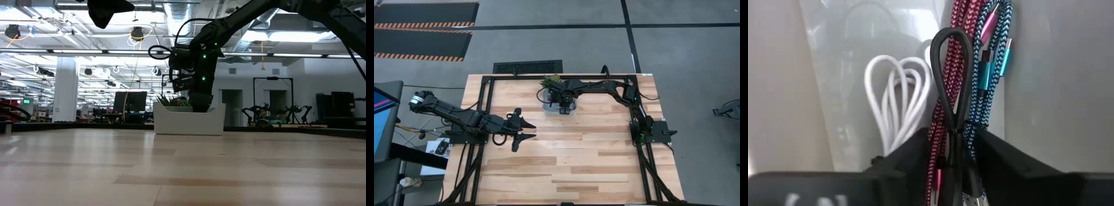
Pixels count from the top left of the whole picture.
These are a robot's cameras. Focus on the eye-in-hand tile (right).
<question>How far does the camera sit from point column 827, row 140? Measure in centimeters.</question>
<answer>Depth: 11.4 cm.</answer>
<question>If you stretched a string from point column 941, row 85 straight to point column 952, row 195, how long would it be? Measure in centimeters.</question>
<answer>roughly 5.3 cm</answer>
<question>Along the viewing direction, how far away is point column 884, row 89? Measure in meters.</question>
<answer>About 0.109 m.</answer>
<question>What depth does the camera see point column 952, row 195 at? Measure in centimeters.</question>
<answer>Maybe 8.7 cm.</answer>
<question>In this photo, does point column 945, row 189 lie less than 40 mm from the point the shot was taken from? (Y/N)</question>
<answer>N</answer>
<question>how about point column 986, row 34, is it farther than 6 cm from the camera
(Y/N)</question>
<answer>Y</answer>
